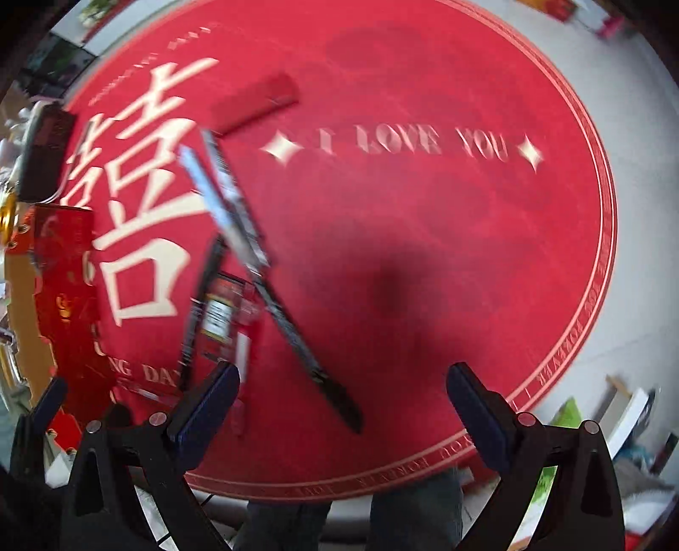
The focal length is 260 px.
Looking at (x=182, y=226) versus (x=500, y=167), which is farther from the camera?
(x=182, y=226)

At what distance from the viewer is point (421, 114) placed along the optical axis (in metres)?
0.148

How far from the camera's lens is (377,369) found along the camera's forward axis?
170 mm

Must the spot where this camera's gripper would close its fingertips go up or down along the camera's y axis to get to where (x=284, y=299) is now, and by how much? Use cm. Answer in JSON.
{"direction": "up", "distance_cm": 3.0}

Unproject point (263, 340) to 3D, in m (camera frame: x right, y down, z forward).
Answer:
(-0.055, 0.036, 0.176)

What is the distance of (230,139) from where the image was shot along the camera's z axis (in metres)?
0.163

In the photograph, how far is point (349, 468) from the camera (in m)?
0.183

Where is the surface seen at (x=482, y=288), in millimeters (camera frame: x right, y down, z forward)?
(94, -1, 158)

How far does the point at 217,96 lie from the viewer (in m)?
0.159

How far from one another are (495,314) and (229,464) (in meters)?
0.268

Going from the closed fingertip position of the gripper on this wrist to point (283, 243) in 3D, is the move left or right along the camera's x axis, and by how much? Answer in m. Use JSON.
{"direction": "left", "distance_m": 0.040}

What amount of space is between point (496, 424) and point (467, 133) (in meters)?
0.178

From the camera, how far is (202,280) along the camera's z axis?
17.6cm

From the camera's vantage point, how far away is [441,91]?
143 mm

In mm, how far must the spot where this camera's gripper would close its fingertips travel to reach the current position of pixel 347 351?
42

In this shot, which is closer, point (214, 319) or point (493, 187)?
point (493, 187)

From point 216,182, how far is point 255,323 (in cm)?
10.7

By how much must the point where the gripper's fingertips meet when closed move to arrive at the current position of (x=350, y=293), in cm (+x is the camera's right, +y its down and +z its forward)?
(0.4, -3.4, 3.7)

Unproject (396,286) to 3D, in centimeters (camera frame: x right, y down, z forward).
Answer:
(3.4, -0.2, 16.4)

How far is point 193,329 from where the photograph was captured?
182 mm

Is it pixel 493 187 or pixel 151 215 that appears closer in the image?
pixel 493 187

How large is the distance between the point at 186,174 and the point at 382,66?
17.7cm

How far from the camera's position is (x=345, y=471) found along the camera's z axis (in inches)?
7.23

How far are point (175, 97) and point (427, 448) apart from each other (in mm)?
389

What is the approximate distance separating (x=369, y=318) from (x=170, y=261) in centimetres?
16.2
